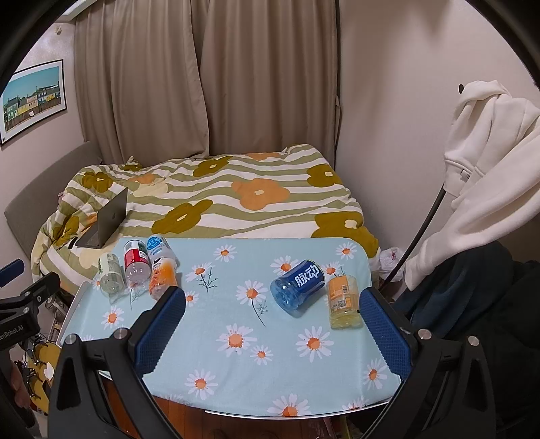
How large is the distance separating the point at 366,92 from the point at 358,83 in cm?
12.1

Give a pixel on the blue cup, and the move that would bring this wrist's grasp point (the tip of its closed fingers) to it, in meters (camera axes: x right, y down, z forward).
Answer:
[298, 287], offset (0.045, 0.060, 0.212)

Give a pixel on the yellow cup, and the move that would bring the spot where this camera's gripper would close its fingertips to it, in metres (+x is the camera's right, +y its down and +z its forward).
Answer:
(344,300), offset (0.121, 0.080, 0.186)

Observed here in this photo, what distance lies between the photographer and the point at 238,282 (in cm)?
41.9

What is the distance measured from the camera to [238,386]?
0.837ft

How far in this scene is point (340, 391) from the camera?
23.8 centimetres

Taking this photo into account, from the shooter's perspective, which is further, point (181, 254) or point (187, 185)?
point (187, 185)

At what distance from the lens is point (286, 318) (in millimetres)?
355

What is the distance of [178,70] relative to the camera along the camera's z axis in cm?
102.5

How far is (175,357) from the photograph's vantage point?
28.6 centimetres

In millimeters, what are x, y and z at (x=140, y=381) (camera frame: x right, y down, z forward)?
(-42, 48, 43)

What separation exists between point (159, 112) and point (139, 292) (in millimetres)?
1463

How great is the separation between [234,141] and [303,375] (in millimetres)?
1598

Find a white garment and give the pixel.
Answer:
(489, 176)

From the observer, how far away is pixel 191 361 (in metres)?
0.28

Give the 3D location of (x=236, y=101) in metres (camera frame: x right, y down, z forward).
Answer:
(-0.253, -0.947, 1.298)

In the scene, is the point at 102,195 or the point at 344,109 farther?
the point at 344,109

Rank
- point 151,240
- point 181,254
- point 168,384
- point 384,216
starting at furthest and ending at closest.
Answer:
point 384,216 → point 181,254 → point 151,240 → point 168,384

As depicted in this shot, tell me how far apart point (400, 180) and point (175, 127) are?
1515mm

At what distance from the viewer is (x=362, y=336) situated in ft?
1.01
